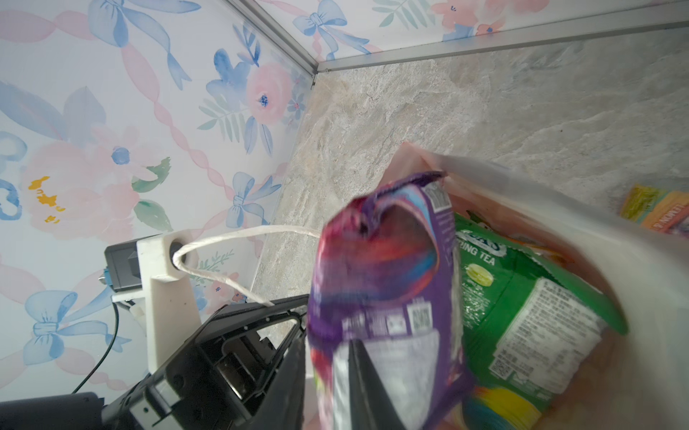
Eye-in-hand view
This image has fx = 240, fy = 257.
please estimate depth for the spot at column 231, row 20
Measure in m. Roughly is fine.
0.53 m
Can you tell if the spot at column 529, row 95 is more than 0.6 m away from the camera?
No
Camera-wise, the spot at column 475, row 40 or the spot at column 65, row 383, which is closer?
The spot at column 475, row 40
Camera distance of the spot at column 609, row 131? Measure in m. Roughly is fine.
0.27 m
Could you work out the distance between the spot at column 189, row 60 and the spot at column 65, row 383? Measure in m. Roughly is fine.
0.67 m
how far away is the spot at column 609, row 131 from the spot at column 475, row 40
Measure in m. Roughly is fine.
0.23 m
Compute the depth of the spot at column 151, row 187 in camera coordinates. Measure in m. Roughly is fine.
0.50 m
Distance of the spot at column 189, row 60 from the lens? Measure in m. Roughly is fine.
0.49 m
